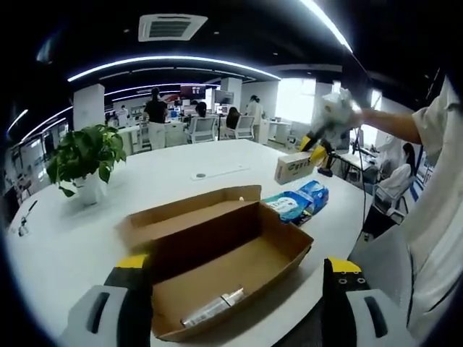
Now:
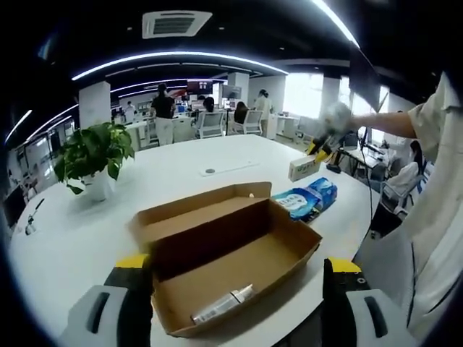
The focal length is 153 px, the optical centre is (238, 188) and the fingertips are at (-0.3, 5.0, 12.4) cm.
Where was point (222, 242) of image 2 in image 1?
[212, 245]
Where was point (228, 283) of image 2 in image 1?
[218, 287]
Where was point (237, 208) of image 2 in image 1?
[227, 211]
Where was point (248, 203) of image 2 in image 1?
[238, 206]
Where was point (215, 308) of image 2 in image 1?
[206, 312]
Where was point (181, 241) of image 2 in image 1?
[171, 244]
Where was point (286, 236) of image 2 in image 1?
[276, 239]
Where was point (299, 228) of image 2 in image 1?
[290, 230]
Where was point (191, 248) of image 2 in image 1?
[181, 251]
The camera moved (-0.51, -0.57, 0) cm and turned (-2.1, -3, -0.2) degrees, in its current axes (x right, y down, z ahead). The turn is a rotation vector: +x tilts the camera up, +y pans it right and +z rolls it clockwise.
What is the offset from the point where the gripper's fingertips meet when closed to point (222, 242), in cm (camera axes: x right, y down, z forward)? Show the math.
In image 1: (212, 245)
Lens distortion: small
Without the rotation = (212, 245) rotated by (2.1, 3, 0.2) degrees = (220, 238)
Shift in y = 238 - 242 = -4 px, too small to triangulate
Depth ~ 31.1 cm
Right of the camera ~ -3.5 cm
Down from the camera ~ 11.5 cm
From the fingertips = (right, down, depth) - fingertips = (-3.5, 11.5, 31.1) - (-0.3, 5.0, 12.4) = (-3.2, 6.5, 18.7) cm
Between the fingers? no
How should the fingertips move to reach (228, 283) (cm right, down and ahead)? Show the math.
In image 1: (218, 287)
Lens distortion: too large to triangulate
Depth ~ 24.7 cm
Right of the camera ~ -2.0 cm
Down from the camera ~ 18.0 cm
From the fingertips = (right, down, depth) - fingertips = (-2.0, 18.0, 24.7) - (-0.3, 5.0, 12.4) = (-1.7, 13.0, 12.3) cm
Between the fingers? no
